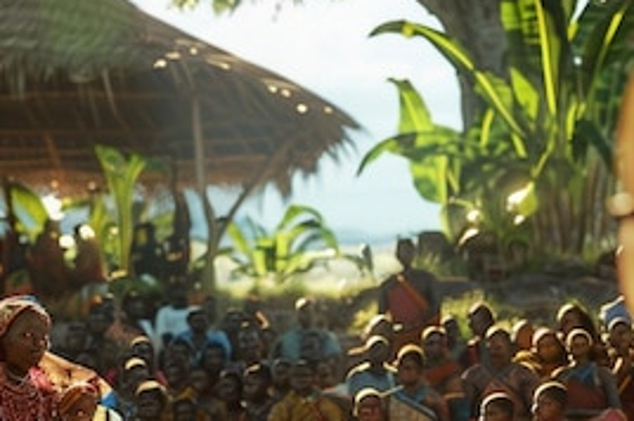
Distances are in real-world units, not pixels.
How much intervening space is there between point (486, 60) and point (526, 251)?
6417 mm

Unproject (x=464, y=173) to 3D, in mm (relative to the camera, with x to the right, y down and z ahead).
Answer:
(1415, -348, 16401)

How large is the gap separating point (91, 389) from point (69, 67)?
31.0 feet

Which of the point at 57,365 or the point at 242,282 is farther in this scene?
the point at 242,282

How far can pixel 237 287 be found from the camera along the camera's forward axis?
1994 centimetres

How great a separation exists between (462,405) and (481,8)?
12291mm

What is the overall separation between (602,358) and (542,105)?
622 centimetres

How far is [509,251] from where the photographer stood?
1541 centimetres

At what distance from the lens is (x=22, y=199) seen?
21366 mm

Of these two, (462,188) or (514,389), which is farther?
(462,188)

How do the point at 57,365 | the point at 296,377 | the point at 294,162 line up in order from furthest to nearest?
the point at 294,162
the point at 296,377
the point at 57,365

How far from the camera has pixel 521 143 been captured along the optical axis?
15.9 meters

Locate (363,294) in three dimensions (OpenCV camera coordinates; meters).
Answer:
(0.45, 0.82, 16.64)

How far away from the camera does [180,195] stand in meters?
19.0

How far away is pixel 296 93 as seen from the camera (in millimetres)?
17561

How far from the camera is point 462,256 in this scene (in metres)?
15.6

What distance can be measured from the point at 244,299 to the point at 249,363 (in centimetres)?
590

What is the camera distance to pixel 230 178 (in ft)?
66.0

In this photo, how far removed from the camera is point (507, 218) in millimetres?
15668

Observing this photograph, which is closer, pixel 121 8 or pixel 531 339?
pixel 531 339

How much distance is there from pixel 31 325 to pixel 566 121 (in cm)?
884

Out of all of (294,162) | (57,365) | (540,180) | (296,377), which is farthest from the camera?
(294,162)

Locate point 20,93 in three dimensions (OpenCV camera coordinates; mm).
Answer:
(-2951, -1164, 16868)
